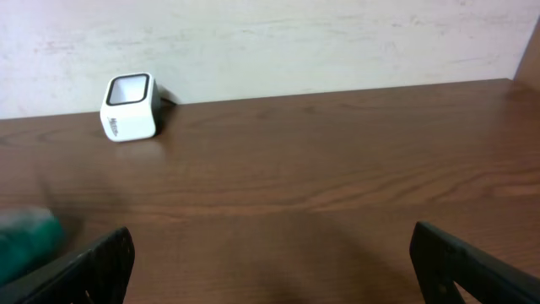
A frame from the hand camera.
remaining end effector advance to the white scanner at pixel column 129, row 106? 371 millimetres
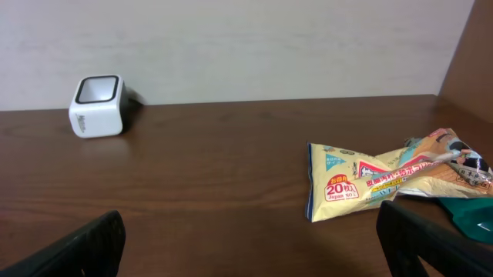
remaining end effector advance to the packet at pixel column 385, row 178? 165 millimetres
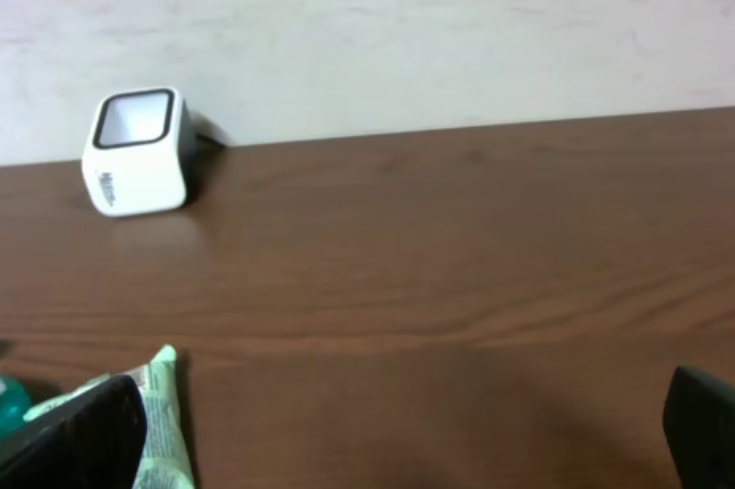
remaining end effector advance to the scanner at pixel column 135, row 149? 371 millimetres
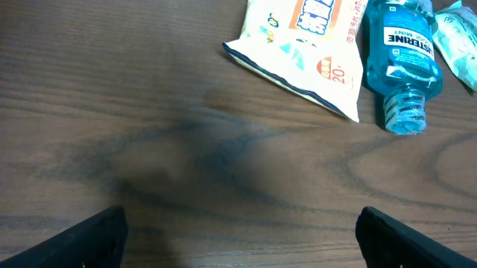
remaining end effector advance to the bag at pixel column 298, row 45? 152 millimetres
